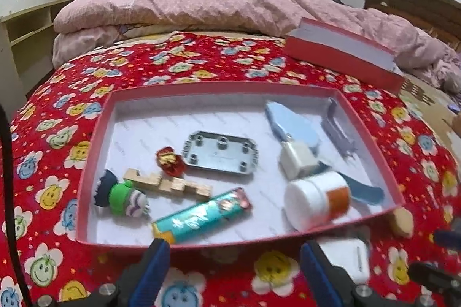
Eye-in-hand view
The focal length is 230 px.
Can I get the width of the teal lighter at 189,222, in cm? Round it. 2 centimetres or so.
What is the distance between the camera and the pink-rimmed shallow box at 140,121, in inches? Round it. Roughly 9 inches.
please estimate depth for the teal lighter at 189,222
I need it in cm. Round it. I'd say 17 centimetres.
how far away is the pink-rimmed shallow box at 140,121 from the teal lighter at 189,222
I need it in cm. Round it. About 14 centimetres apart.
